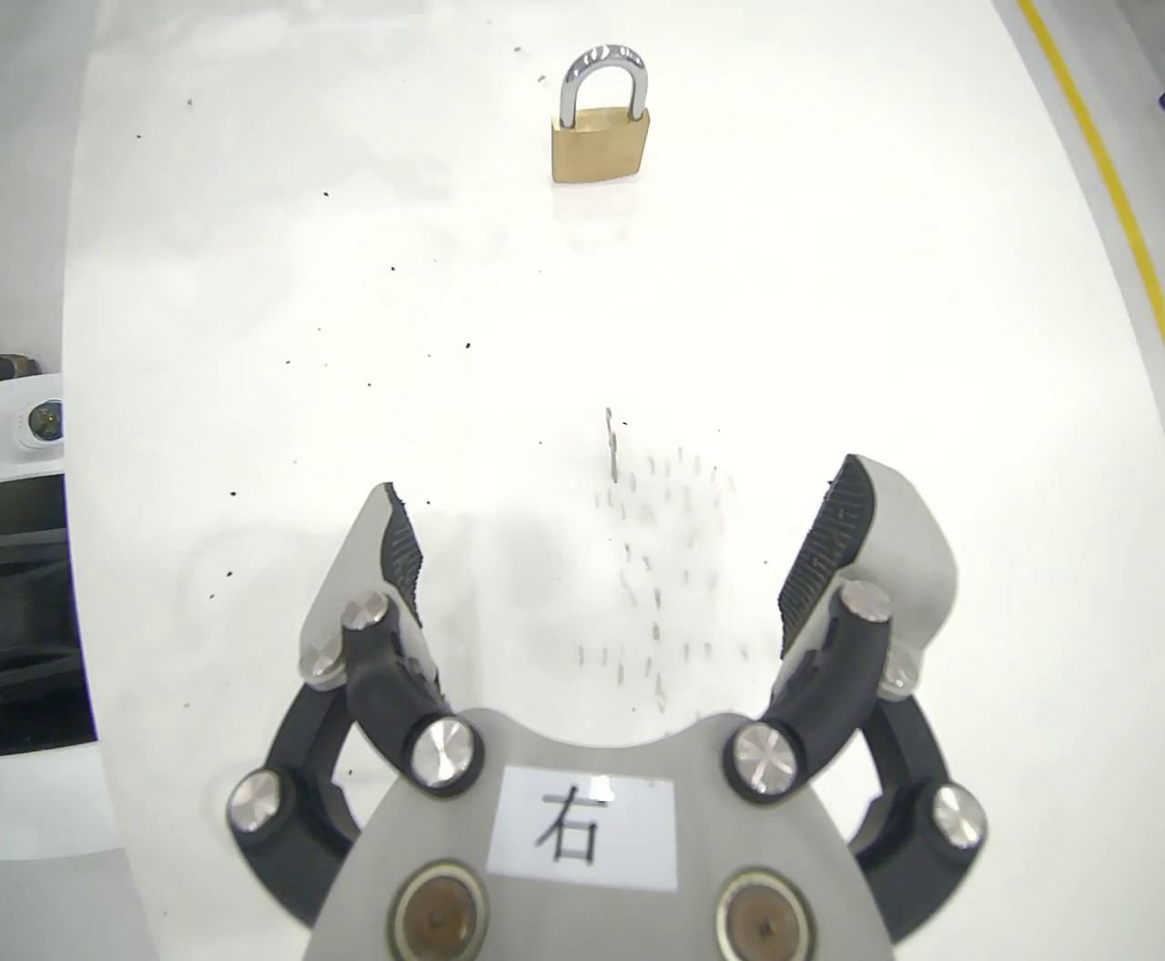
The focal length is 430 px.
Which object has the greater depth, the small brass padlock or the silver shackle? the small brass padlock
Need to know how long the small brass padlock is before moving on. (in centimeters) 6 cm
